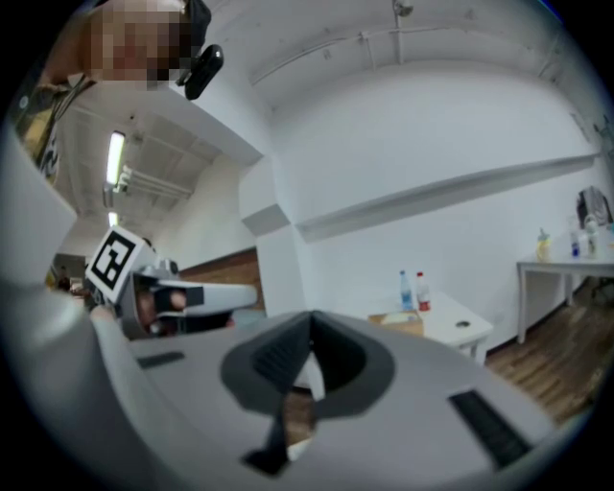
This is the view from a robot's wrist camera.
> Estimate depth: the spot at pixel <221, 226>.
164.6 cm
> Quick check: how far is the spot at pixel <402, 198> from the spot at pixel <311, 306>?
104.3 cm
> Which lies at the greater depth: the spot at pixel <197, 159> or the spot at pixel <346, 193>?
The spot at pixel <197, 159>
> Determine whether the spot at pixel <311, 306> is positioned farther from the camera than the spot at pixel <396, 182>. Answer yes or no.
Yes
